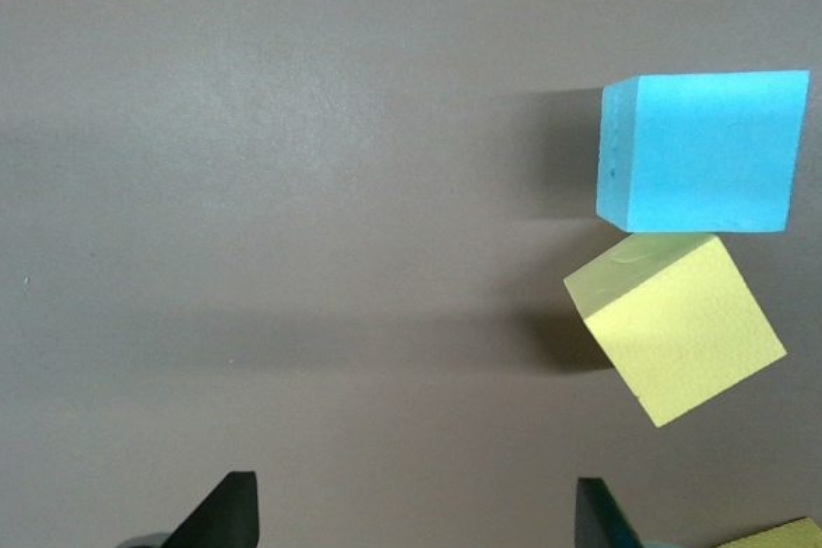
Is the yellow block @ (x=666, y=304)'s pixel x-coordinate greater than half the image width?
(a) yes (b) no
(a)
For the yellow block @ (x=666, y=304) to be kept by the crop, which half of the frame should be trimmed off, right or left?
(a) right (b) left
(b)
If the blue block @ (x=696, y=147) is the target, is a rightward correction in the camera view the wrong move?
(a) yes (b) no
(b)
